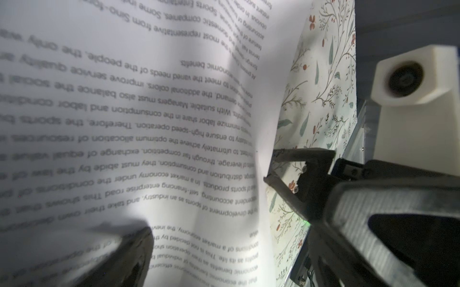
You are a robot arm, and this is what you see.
Q1. how much distance between gripper fingers and the white printed sheet located at 149,112
Measure in millimeters. No need to be exact. Don't use digits.
A1. Seventy-eight millimetres

Q2. Which way is the floral table cover located at 324,99 from the gripper, left or right?
A2. Right

Q3. In the camera's picture, would you move the gripper up or down to point at the floral table cover located at 324,99?
A3. Up

Q4. 240 millimetres forward along the gripper axis — would that still leave it short of the floral table cover located at 324,99?
A4. No

